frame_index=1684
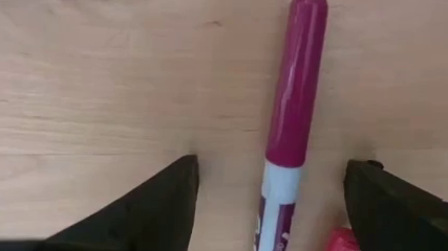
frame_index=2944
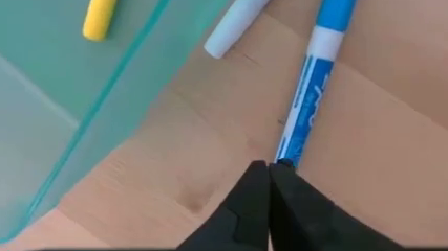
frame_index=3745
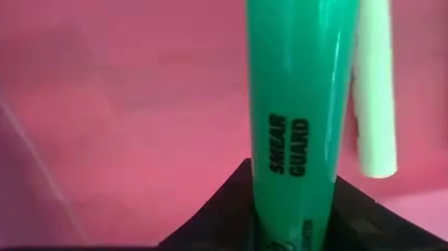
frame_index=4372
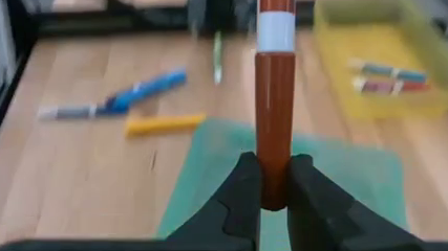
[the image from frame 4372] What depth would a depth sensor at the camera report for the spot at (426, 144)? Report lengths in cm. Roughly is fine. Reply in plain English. It's about 49 centimeters away.
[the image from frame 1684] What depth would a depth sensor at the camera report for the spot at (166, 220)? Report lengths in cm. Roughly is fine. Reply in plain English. Looks like 7 centimeters.
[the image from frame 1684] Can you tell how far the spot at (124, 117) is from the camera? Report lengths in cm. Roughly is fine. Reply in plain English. Roughly 10 centimeters from the viewpoint.
